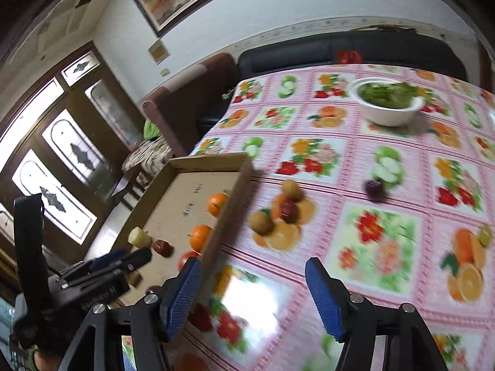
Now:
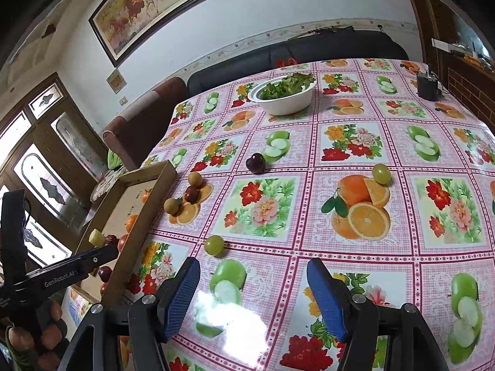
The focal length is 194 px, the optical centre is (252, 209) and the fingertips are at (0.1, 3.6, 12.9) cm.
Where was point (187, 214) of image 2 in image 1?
[283, 238]
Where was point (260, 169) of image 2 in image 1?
[378, 196]
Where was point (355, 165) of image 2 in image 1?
[465, 217]
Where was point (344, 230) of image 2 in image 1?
[453, 291]
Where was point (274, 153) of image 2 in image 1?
[388, 177]
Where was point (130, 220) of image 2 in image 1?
[199, 232]
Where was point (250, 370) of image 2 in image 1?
out of view
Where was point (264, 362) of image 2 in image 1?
out of view
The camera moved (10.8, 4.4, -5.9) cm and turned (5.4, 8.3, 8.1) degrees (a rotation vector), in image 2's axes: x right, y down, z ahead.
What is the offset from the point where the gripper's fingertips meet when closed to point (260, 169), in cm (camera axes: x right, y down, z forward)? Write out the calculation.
Match in image 1: (378, 196)
Lens distortion: too large to triangulate
Estimated depth ≈ 27.4 cm
Right of the camera ≈ 1.2 cm
Down from the camera ≈ -5.8 cm
Offset = (right, down, depth) - fingertips = (1.2, -5.8, 27.4) - (0.1, 3.6, 12.9) = (1.1, -9.4, 14.5) cm
Is that point where the fingertips would close? no
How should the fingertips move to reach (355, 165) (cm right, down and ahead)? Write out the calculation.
Match in image 1: (465, 217)
Lens distortion: too large to triangulate
Estimated depth ≈ 22.4 cm
Right of the camera ≈ 13.6 cm
Down from the camera ≈ -5.8 cm
Offset = (right, down, depth) - fingertips = (13.6, -5.8, 22.4) - (0.1, 3.6, 12.9) = (13.5, -9.4, 9.5) cm
Is that point where the fingertips would close? no
